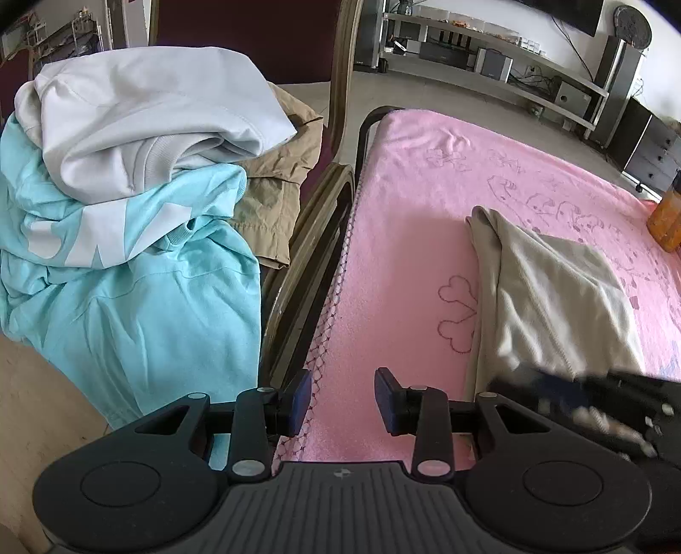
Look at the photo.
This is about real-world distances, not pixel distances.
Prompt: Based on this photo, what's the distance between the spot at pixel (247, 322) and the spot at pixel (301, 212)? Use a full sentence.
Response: The Euclidean distance from the spot at pixel (247, 322) to the spot at pixel (301, 212) measures 13.0 centimetres.

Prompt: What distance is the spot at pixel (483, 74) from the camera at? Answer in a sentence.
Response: The camera's distance to the spot at pixel (483, 74) comes out to 157.2 centimetres.

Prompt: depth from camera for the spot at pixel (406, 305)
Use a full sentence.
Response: Along the camera's viewing axis, the spot at pixel (406, 305) is 25.3 centimetres out.

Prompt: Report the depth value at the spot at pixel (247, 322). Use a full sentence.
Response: As far as I can tell, the spot at pixel (247, 322) is 19.6 centimetres from the camera.

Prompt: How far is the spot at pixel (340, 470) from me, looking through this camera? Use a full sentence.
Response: Relative to the camera, the spot at pixel (340, 470) sits at a depth of 6.0 centimetres.

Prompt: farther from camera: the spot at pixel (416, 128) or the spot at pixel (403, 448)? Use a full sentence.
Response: Of the spot at pixel (416, 128) and the spot at pixel (403, 448), the one farther from the camera is the spot at pixel (416, 128).

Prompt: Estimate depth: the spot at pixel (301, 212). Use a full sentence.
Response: The range from the camera to the spot at pixel (301, 212) is 28.2 centimetres.

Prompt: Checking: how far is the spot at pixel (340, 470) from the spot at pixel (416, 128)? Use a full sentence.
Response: The segment joining the spot at pixel (340, 470) and the spot at pixel (416, 128) has a length of 51.5 centimetres.

